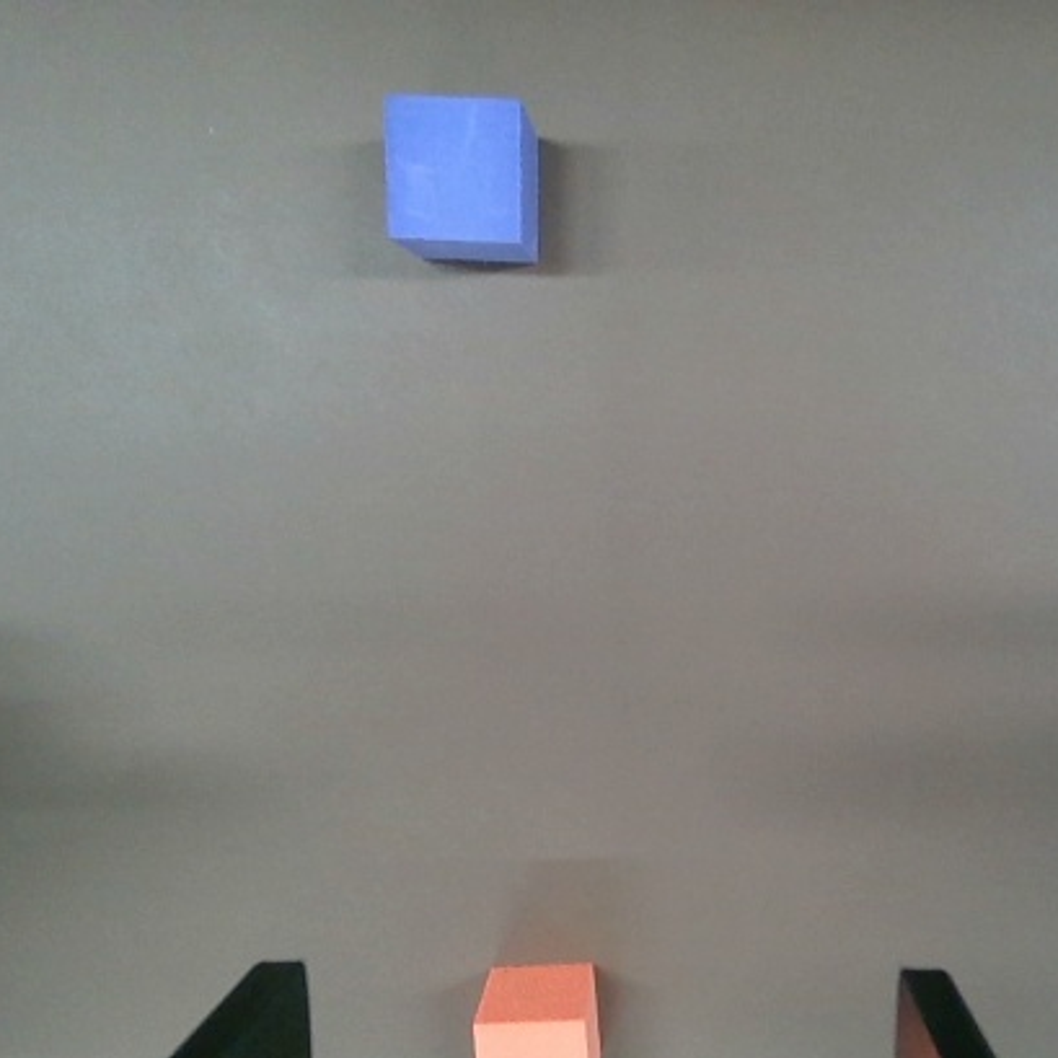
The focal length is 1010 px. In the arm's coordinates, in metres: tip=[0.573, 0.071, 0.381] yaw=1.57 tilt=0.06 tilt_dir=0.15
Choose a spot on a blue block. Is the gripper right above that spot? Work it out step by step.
Blue block: at (461, 156)
Going straight down, the gripper lands at: (644, 609)
Gap right in the picture ~ -0.076 m
Gap up in the picture ~ 0.212 m
Picture right, in the arm's axes = (cos(yaw), sin(yaw)) = (cos(1.57), sin(1.57)) = (0.001, 1.000)
Picture up, in the arm's axes = (-sin(yaw), cos(yaw)) = (-1.000, 0.001)
Move = gap right * picture right + gap up * picture up = -0.076 * (0.001, 1.000) + 0.212 * (-1.000, 0.001) = (-0.212, -0.076) m
Target = tip + move = (0.573, 0.071) + (-0.212, -0.076) = (0.361, -0.005) m
Distance to move = sqrt((-0.212)**2 + (-0.076)**2) = 0.225 m
Lined up (within 0.02 m)? 0.225 >= 0.02, so no
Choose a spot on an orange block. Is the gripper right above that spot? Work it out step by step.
Orange block: at (536, 1015)
Going straight down, the gripper lands at: (644, 609)
Gap right in the picture ~ -0.061 m
Gap up in the picture ~ -0.213 m
Picture right, in the arm's axes = (cos(yaw), sin(yaw)) = (cos(1.57), sin(1.57)) = (0.001, 1.000)
Picture up, in the arm's axes = (-sin(yaw), cos(yaw)) = (-1.000, 0.001)
Move = gap right * picture right + gap up * picture up = -0.061 * (0.001, 1.000) + (-0.213) * (-1.000, 0.001) = (0.213, -0.061) m
Target = tip + move = (0.573, 0.071) + (0.213, -0.061) = (0.786, 0.010) m
Distance to move = sqrt(0.213**2 + (-0.061)**2) = 0.222 m
Lined up (within 0.02 m)? 0.222 >= 0.02, so no
